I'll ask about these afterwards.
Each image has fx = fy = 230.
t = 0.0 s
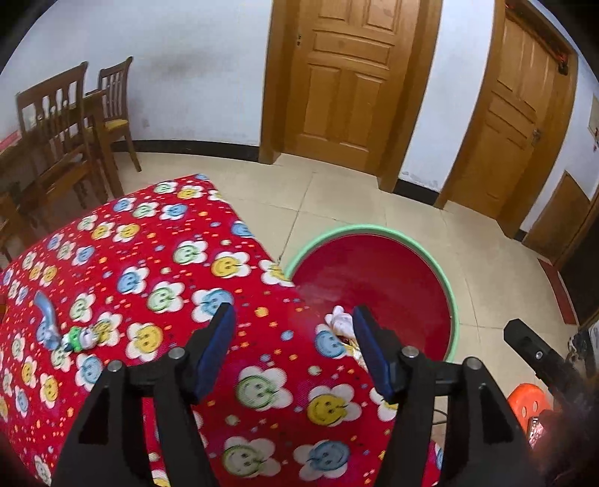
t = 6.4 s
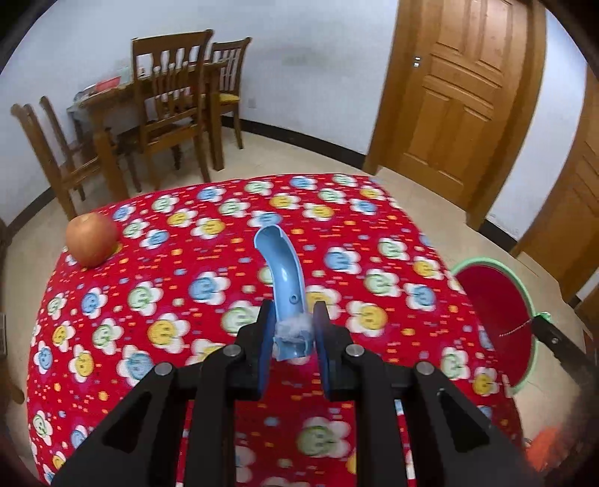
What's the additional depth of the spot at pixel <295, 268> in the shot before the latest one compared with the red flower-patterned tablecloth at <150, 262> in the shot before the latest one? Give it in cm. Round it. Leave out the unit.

8

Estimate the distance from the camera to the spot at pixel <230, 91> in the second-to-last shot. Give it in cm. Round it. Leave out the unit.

125

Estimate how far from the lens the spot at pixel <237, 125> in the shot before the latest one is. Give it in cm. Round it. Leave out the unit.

143

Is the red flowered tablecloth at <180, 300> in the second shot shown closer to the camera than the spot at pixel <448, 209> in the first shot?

Yep

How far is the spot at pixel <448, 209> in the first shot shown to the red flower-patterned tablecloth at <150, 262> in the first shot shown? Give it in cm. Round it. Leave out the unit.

188

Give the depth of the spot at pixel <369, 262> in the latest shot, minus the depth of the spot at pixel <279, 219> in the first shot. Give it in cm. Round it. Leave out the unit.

-92

